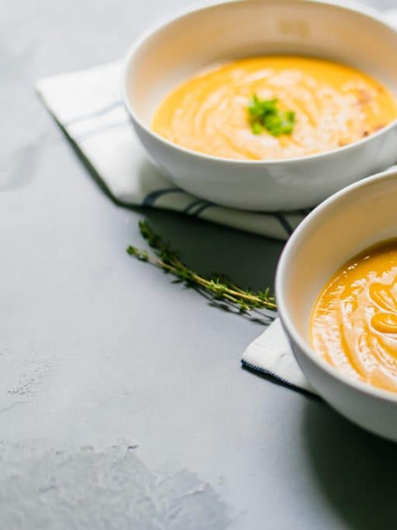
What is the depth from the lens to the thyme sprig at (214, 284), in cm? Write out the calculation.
Edges: (139, 231), (275, 307)
Actual size across the line of sight ≈ 7.6 cm
Size in pixels = √((275 − 139)² + (307 − 231)²) = 156 px
Focal length ≈ 1470 px
Distance from the camera = focal length × actual size ÷ size in pixels = 1470 × 7.6 ÷ 156 = 71.6 cm
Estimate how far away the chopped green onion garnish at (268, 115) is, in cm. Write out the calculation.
Edges: (247, 115), (295, 115)
Actual size across the line of sight ≈ 2.6 cm
Size in pixels = 295 − 247 = 48 px
Distance from the camera = focal length × actual size ÷ size in pixels = 1470 × 2.6 ÷ 48 = 79.6 cm
